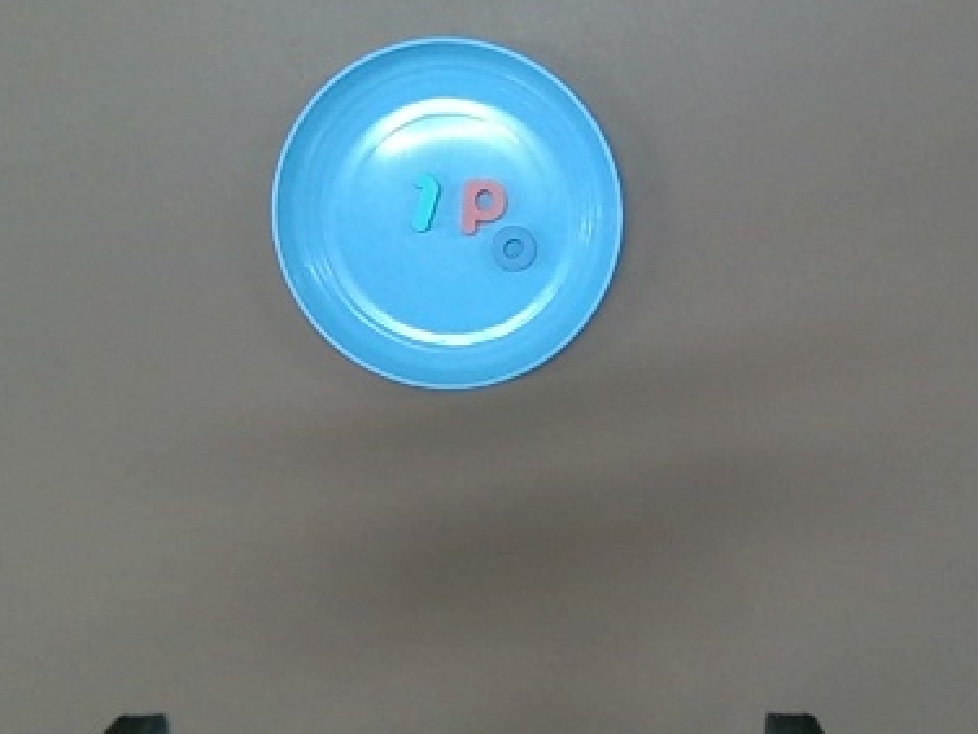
Query: Is the breadth of the blue plate smaller than 30 cm?
Result: Yes
